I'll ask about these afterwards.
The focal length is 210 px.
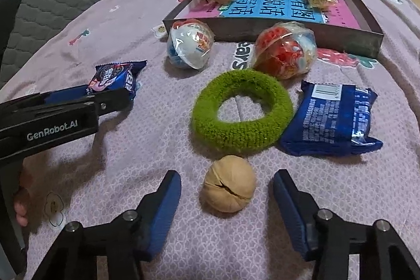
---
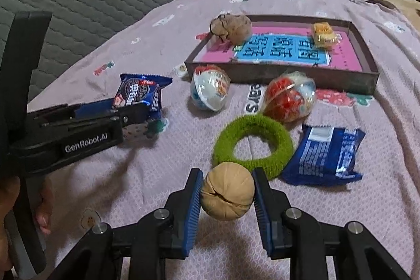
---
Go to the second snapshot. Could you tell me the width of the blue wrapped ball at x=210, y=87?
4.9 cm, roughly.

